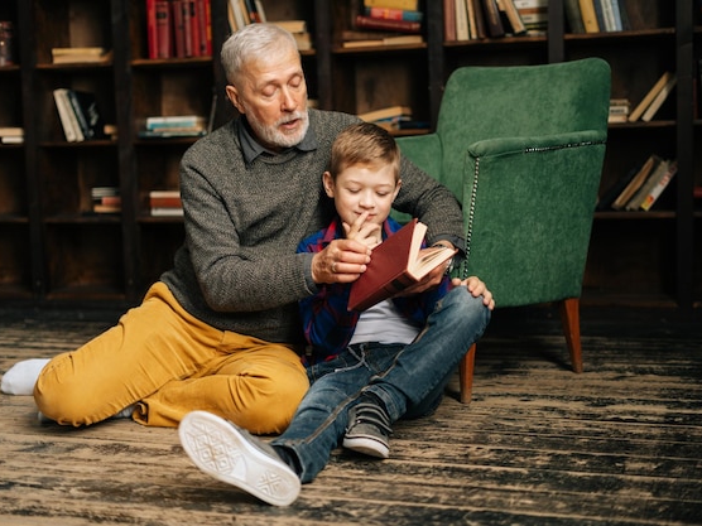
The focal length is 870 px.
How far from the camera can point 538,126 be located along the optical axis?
111 inches

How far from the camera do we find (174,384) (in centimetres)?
220

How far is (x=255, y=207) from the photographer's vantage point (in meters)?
2.13

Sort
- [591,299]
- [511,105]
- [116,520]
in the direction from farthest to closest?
[591,299] → [511,105] → [116,520]

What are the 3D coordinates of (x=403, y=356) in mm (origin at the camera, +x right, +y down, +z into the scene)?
(119, 213, 1993)

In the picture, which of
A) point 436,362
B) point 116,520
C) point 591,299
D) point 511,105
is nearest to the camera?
point 116,520

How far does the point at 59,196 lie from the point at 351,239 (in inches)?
111

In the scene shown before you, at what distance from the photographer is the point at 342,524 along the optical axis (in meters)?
1.55

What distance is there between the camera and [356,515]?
1.59m

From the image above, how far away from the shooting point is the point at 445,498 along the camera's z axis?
5.46 feet

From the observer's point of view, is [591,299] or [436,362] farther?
[591,299]

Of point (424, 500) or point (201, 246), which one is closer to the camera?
point (424, 500)

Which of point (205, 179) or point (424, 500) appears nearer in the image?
point (424, 500)

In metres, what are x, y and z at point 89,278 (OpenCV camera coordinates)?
(-1.35, 0.08, 4.52)

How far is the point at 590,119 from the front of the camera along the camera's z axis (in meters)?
2.70

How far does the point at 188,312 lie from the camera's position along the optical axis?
224cm

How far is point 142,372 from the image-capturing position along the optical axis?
2.18m

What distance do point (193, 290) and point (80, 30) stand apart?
8.62 feet

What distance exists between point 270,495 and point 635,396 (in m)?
1.23

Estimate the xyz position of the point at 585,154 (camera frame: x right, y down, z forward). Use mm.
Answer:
(687, -318, 2566)

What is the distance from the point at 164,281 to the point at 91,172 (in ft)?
7.68

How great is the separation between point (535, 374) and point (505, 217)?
567mm

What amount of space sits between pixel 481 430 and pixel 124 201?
249 cm
